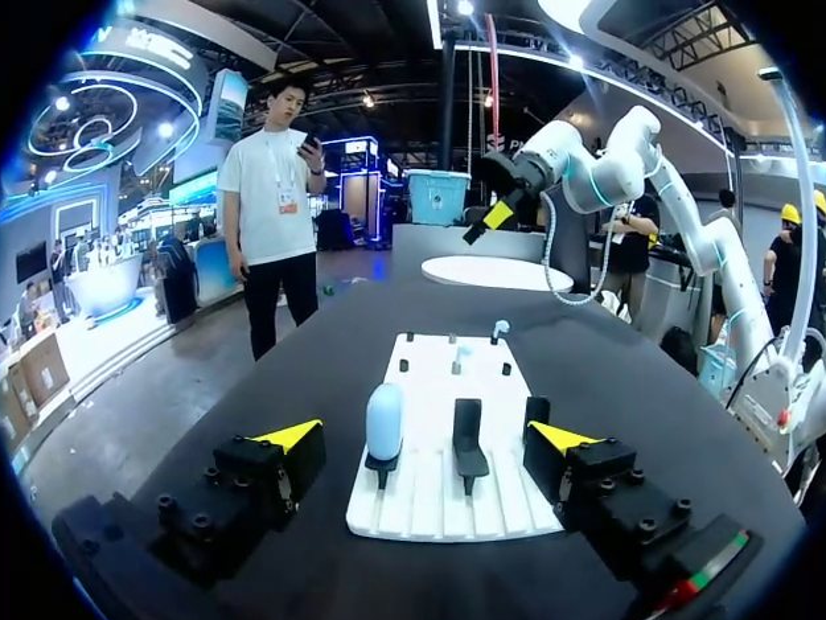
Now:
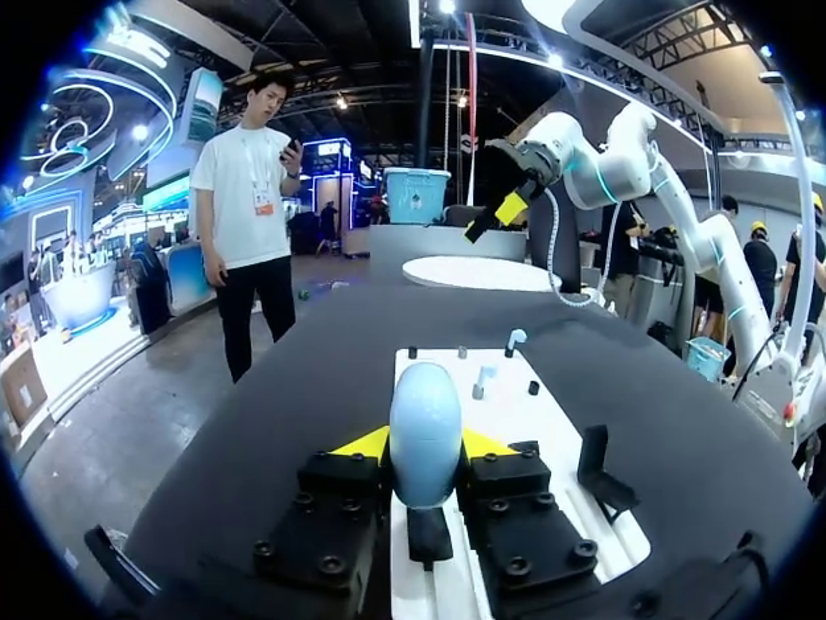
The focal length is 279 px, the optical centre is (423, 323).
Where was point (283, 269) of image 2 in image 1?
[308, 264]
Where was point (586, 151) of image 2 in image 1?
[582, 158]
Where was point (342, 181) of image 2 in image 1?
[369, 179]
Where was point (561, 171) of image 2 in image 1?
[555, 178]
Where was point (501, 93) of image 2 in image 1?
[526, 92]
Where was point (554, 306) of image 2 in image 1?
[552, 304]
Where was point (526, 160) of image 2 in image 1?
[517, 170]
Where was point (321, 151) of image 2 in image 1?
[348, 149]
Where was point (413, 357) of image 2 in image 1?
[409, 340]
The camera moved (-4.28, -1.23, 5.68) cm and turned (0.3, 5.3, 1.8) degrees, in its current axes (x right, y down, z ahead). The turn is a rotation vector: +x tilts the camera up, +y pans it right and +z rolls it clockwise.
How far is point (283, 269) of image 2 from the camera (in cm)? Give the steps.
Match in image 1: (308, 264)
Lens distortion: too large to triangulate
Depth by eye ≈ 107.4 cm
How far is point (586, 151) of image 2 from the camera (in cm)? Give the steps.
Match in image 1: (582, 158)
Lens distortion: too large to triangulate
Depth by eye ≈ 38.2 cm
